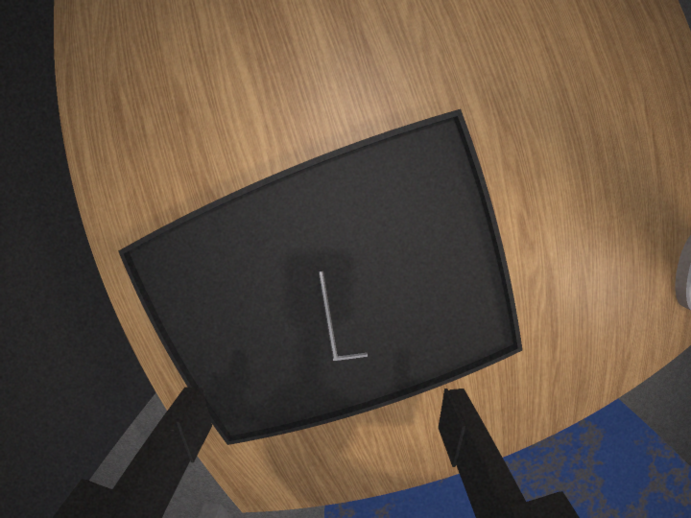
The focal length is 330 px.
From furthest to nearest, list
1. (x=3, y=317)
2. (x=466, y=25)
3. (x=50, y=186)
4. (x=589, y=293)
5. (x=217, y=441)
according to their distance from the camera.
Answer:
1. (x=50, y=186)
2. (x=3, y=317)
3. (x=217, y=441)
4. (x=589, y=293)
5. (x=466, y=25)

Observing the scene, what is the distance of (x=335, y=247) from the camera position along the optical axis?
0.211m

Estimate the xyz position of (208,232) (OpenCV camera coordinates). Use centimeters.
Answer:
(-9.1, -1.8, 20.7)

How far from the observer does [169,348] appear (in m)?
0.218

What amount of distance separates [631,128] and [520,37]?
0.130 meters

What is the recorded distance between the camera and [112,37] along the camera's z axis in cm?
17.3

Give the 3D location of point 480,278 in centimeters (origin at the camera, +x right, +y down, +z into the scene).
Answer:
(9.4, 1.4, 21.7)

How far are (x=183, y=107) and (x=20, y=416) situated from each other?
0.511 m

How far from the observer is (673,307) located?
23.4 cm

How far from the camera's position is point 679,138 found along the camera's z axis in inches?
7.63

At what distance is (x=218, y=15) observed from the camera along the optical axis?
6.92 inches

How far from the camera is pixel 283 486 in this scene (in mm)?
265

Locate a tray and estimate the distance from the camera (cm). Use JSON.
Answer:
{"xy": [378, 265], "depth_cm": 21.4}

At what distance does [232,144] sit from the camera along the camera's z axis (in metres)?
0.198

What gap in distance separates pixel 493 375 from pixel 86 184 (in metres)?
0.360

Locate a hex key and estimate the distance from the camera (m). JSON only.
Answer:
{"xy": [330, 323], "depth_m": 0.220}

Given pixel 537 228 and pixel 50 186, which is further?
pixel 50 186

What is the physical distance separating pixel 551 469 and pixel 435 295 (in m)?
0.547

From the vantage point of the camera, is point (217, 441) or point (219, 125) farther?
point (217, 441)
